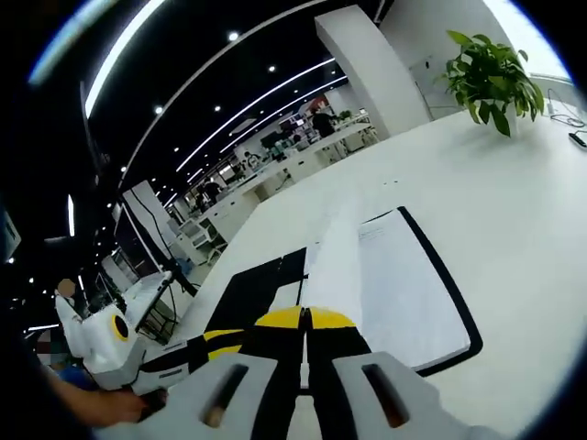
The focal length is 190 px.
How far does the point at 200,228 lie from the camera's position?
293.9 centimetres

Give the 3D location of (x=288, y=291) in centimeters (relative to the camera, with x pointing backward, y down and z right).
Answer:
(-34.8, 12.5, -2.4)

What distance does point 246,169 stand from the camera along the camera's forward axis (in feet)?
18.501

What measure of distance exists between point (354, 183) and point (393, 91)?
7.849 feet

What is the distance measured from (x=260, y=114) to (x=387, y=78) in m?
4.833

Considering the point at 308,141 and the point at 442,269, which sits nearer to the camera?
the point at 442,269

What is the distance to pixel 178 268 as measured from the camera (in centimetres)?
59.6

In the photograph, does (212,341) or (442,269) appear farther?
(442,269)

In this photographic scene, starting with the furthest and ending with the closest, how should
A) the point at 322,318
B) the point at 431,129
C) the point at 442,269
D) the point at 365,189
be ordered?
the point at 431,129 → the point at 365,189 → the point at 442,269 → the point at 322,318

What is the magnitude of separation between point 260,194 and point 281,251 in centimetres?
285.0

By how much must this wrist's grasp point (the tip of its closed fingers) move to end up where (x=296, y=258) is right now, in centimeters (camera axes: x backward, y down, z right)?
(-30.8, 1.3, -1.5)

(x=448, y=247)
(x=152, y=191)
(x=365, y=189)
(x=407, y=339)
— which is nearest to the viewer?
(x=407, y=339)

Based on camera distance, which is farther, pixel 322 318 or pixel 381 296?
pixel 381 296

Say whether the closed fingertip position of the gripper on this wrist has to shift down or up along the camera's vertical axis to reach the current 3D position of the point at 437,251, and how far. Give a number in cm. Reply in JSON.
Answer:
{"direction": "up", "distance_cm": 2.4}

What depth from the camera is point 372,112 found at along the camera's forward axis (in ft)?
7.623

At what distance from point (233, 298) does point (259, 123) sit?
653.8 centimetres

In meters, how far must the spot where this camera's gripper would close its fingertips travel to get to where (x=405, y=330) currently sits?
0.120

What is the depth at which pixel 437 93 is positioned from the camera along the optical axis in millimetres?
1921

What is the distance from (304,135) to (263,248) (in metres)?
4.525

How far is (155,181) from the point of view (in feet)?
14.396

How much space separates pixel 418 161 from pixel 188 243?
141.56 inches

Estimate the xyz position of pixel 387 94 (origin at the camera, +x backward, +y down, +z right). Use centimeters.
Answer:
(-198.9, -175.8, 116.0)

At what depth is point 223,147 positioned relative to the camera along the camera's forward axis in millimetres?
5603

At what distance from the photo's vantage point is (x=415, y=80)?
2.161 meters

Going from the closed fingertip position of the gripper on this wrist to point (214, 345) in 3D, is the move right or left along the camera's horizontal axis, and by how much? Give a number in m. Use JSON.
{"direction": "left", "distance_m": 0.096}

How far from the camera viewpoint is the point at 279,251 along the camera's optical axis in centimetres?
51.0

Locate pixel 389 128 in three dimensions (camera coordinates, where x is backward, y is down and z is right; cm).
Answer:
(-221.3, -131.5, 119.8)
